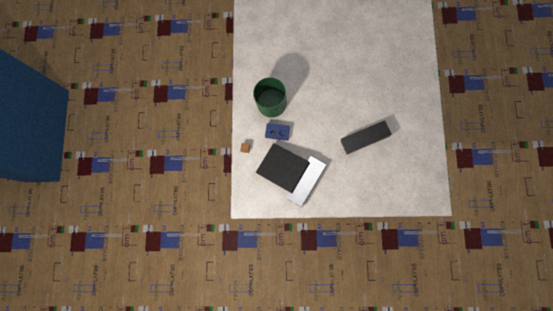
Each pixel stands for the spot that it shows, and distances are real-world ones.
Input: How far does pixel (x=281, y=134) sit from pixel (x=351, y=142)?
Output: 186 mm
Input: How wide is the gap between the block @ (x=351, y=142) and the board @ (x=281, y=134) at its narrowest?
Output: 138 mm
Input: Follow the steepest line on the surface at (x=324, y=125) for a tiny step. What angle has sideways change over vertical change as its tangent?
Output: 90 degrees
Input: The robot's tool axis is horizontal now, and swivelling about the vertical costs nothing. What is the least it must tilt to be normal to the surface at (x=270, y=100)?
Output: 90 degrees
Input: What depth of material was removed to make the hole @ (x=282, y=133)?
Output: 7 mm
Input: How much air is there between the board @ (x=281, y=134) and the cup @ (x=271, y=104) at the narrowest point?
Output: 20 mm
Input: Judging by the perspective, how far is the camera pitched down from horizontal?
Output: 78 degrees
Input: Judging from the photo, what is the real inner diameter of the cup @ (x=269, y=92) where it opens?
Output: 80 mm
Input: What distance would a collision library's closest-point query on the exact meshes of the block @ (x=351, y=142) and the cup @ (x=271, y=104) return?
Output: 172 mm
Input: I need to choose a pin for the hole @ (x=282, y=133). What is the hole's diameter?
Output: 19 mm
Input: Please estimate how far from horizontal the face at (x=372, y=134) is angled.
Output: 0 degrees
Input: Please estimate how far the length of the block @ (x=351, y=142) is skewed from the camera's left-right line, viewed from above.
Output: 22 degrees
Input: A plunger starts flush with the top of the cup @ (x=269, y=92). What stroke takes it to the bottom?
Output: 78 mm
